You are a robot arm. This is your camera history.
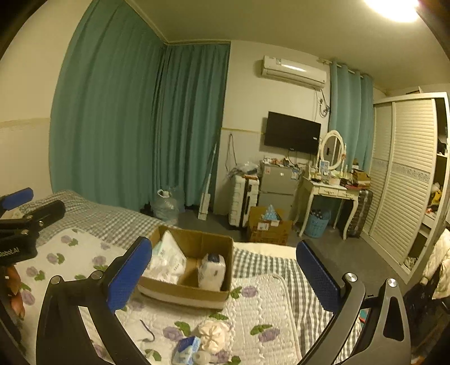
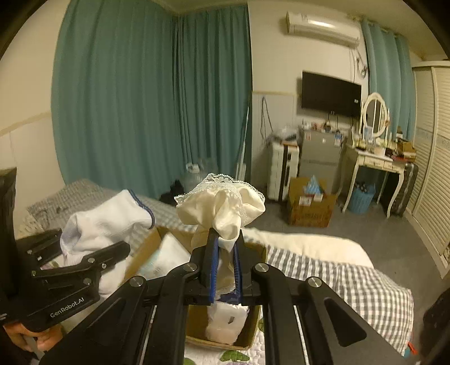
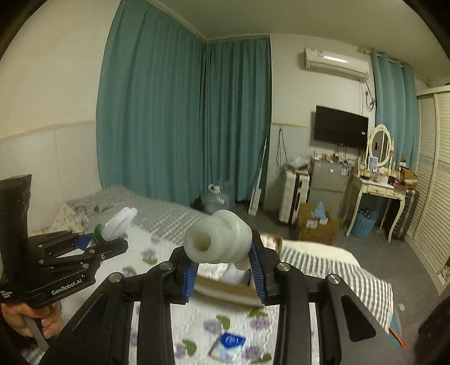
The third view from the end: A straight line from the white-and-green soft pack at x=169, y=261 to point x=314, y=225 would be 1.9 meters long.
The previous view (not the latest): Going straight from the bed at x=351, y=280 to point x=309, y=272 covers 0.1 meters.
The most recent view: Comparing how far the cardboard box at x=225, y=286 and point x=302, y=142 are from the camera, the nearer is the cardboard box at x=225, y=286.
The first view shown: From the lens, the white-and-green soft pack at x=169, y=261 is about 0.4 meters away.
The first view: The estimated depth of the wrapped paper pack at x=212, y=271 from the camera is 0.3 meters.
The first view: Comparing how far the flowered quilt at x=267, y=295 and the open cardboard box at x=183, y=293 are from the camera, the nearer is the open cardboard box.
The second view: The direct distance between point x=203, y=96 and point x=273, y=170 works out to 1.2 meters.
